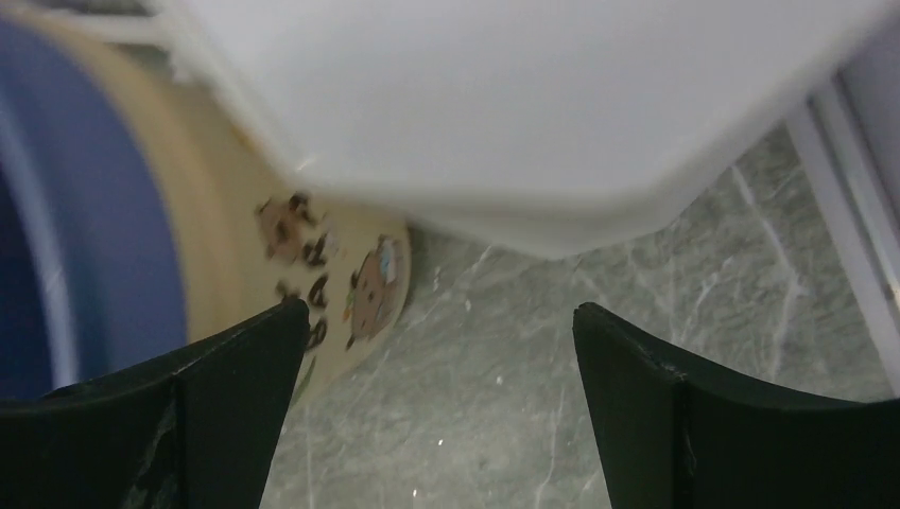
Measured at the fingertips, my distance to the blue container near (91, 299) is 4 in.
Measured at the fingertips, my distance to the large container near (273, 244) is 4 in.
